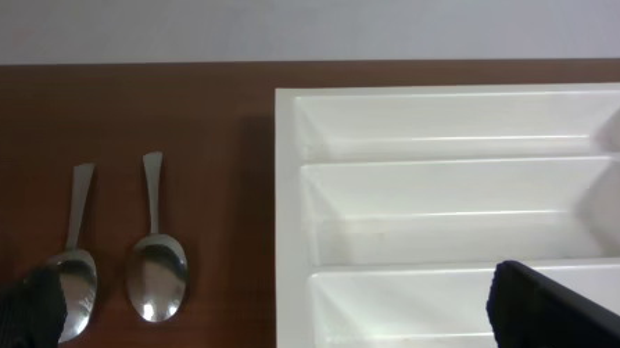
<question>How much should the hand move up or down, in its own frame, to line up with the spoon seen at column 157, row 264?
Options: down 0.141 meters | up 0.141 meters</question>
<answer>down 0.141 meters</answer>
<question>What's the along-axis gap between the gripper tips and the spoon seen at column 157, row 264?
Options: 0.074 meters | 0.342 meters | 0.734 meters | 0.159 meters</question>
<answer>0.159 meters</answer>
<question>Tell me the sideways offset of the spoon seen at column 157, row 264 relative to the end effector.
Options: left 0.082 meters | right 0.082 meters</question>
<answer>left 0.082 meters</answer>
